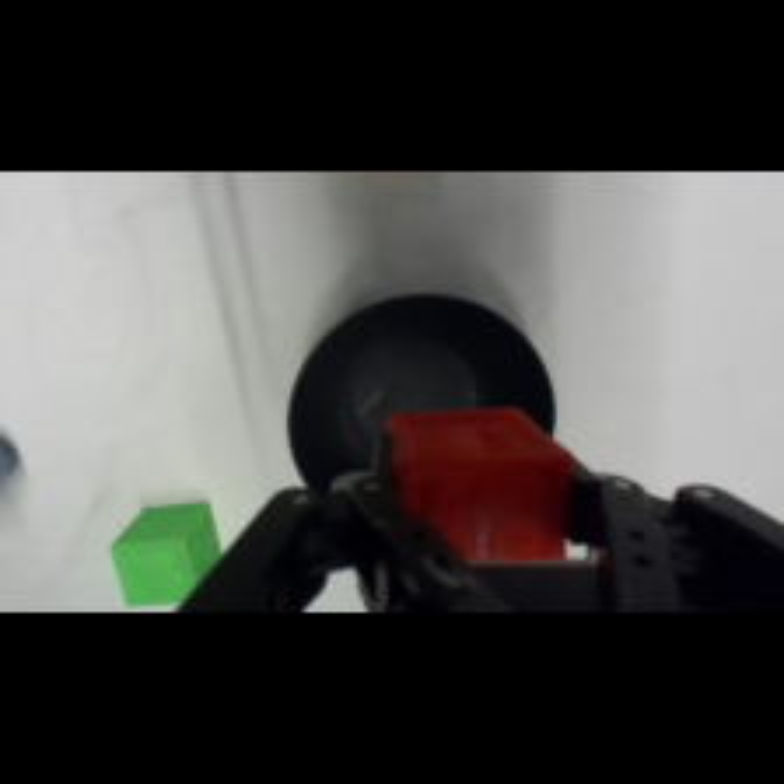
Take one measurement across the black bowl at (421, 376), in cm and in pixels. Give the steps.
Real size ≈ 15.9 cm
Edge pixels: (292, 409), (533, 349)
Apparent size = √((533 − 292)² + (409 − 349)²) = 248 px
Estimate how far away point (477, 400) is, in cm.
32.7
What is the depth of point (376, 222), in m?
0.299
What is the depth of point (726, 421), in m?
0.350
